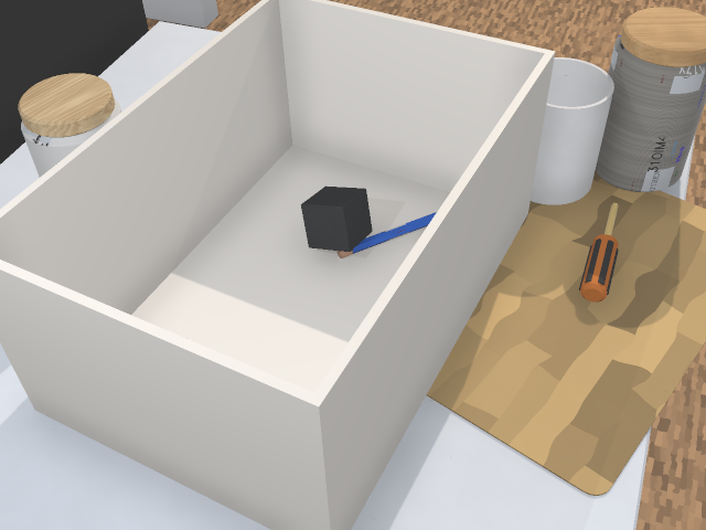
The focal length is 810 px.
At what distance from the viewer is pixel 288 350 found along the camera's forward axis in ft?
2.114

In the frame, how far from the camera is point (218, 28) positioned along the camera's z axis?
2.291 metres

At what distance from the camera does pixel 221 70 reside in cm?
68.1

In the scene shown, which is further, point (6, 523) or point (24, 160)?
point (24, 160)

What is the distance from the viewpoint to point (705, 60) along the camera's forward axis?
679 millimetres

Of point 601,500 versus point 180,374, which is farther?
point 601,500

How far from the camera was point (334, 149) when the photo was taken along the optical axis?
81.5 cm

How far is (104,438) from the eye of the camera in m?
0.581

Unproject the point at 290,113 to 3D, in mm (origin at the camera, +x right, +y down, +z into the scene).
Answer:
(-63, -153, 812)

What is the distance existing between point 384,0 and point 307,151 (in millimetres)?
1693

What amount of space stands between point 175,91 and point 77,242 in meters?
0.143

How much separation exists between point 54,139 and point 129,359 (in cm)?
24.2

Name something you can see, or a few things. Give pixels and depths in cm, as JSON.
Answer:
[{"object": "screwdriver", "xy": [600, 263], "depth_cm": 67.8}, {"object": "jar", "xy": [656, 96], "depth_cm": 69.7}, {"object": "block", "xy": [337, 218], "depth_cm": 68.4}, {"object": "pencil", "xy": [389, 234], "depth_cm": 72.6}]

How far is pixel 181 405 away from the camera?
48.0cm

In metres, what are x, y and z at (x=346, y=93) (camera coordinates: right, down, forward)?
(-0.006, -0.162, 0.760)

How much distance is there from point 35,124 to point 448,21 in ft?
6.010

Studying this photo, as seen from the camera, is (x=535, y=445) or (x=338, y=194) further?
(x=338, y=194)

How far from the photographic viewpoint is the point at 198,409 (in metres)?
0.472
